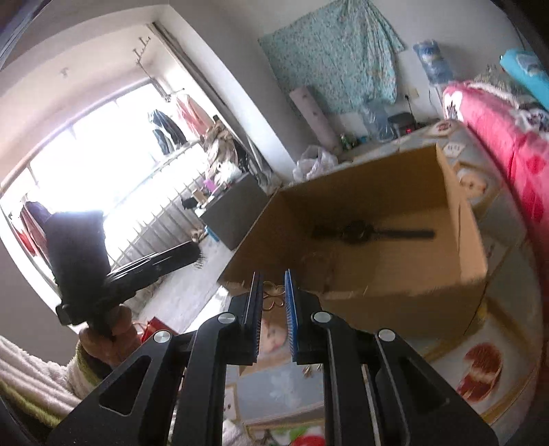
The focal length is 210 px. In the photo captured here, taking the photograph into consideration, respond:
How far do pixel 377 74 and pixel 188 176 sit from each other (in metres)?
2.494

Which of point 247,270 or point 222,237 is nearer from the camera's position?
point 247,270

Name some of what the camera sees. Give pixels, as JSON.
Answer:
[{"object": "box", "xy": [394, 298]}]

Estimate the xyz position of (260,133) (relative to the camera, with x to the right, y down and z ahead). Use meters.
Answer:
(-0.109, -0.864, 1.820)

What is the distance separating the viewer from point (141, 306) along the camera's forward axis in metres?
2.041

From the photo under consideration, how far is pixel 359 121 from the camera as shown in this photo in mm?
1802

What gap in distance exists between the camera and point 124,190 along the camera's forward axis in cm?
198.5

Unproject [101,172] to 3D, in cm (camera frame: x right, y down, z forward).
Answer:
(-196.1, -62.2, 177.1)

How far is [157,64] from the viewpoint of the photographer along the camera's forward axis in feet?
6.513

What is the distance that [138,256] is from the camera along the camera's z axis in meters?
2.087

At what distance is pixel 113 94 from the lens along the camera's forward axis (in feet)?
5.732

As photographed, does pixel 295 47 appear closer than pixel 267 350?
No

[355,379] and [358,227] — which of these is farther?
[358,227]

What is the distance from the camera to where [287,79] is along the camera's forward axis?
1.804 metres

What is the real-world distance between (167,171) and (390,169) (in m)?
2.651

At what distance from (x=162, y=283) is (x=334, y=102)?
2760 mm

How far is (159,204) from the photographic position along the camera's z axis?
7.610ft

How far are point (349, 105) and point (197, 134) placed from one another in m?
1.744
